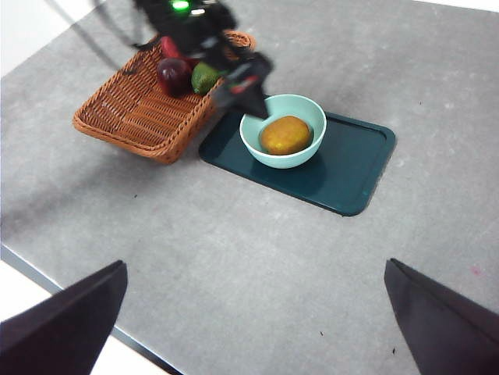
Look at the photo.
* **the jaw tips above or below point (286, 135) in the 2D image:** below
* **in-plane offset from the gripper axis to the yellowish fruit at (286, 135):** 4.3 centimeters right, then 3.8 centimeters down
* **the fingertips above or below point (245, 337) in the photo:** above
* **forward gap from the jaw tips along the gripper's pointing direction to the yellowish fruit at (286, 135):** 37.5 centimeters
